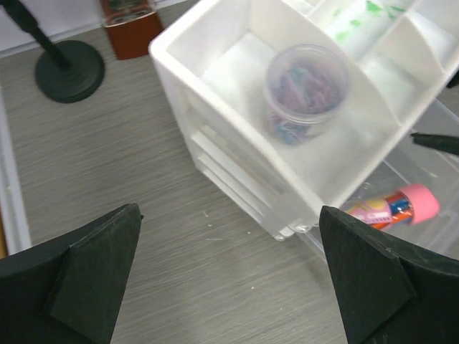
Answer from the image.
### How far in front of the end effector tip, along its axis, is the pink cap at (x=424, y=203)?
10.6 centimetres

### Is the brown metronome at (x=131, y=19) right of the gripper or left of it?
Left

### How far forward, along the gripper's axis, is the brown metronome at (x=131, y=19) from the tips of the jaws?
38.4 centimetres

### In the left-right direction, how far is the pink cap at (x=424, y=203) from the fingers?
Right 21.1 centimetres

